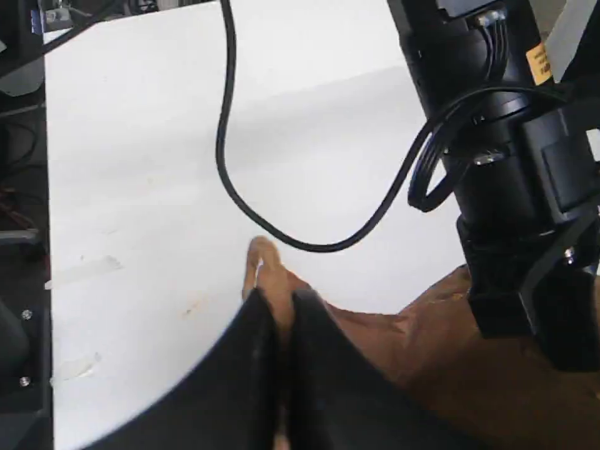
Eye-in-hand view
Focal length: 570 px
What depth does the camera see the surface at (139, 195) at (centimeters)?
around 71.4 centimeters

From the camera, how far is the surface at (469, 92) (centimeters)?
around 28.5 centimeters

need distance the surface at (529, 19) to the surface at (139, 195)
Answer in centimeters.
around 54.2 centimeters

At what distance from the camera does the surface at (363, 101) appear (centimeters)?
around 80.9 centimeters

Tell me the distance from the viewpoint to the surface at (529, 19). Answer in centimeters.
around 27.9 centimeters

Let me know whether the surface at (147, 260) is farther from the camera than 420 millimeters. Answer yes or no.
yes

